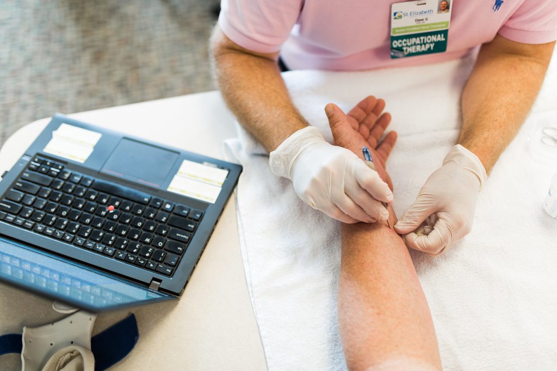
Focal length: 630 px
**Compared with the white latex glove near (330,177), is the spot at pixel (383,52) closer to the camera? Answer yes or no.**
No.

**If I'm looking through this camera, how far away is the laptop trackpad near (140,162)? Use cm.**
The depth is 95.6cm.

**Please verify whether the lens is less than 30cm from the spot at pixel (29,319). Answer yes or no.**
No.

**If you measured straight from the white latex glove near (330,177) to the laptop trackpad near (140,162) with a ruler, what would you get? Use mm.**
Best guess: 297mm.

